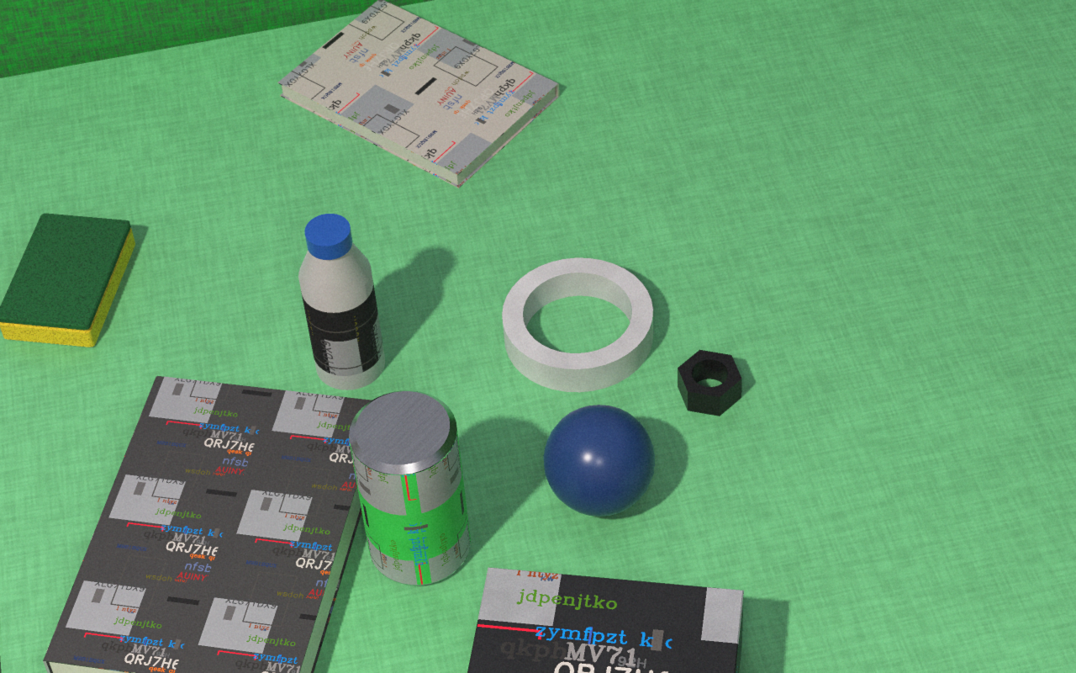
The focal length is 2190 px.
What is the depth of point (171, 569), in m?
1.384
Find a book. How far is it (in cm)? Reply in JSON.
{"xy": [419, 92], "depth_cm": 169.8}
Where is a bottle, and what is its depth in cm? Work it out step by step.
Pixel: (340, 305)
Edges: (305, 308), (375, 295)
Size in pixels = √((375 - 305)² + (308 - 295)²) = 71 px
Real size ≈ 4.8 cm
Depth = focal length · real size / size in pixels = 2190 · 4.8 / 71 = 148.1 cm
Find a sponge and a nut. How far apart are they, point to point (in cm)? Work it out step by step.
Sponge: at (66, 280), depth ≈ 156.6 cm
Nut: at (709, 370), depth ≈ 150.0 cm
Difference across the image ≈ 45.8 cm
Depth difference = 156.6 - 150.0 = 6.6 cm
Straight-line distance = √(difference across the image² + depth difference²) = √(45.8² + 6.6²) = 46.3 cm
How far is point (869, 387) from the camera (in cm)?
149.5
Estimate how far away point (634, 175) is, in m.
1.645
